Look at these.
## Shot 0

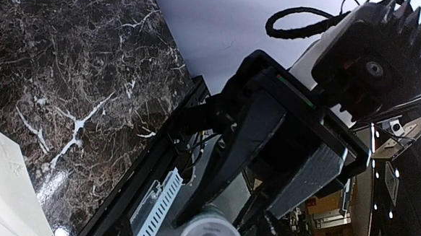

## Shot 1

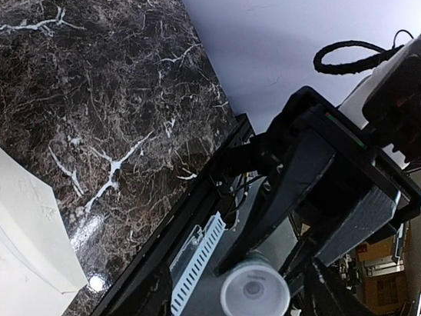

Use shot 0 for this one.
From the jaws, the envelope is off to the left as seen in the photo.
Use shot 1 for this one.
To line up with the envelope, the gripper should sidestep left.
